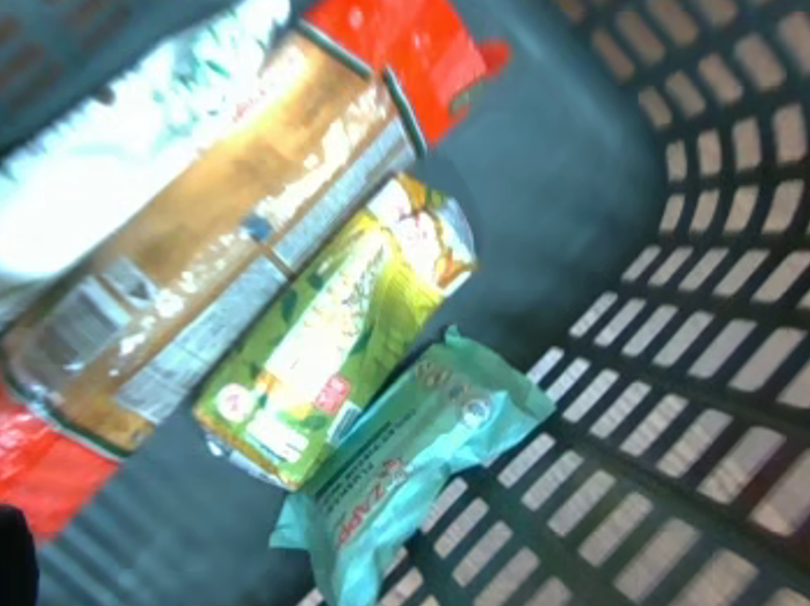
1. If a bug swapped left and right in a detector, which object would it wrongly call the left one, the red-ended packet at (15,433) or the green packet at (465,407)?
the green packet
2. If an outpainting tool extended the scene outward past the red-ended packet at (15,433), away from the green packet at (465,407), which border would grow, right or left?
left
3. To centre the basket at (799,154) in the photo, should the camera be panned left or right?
right
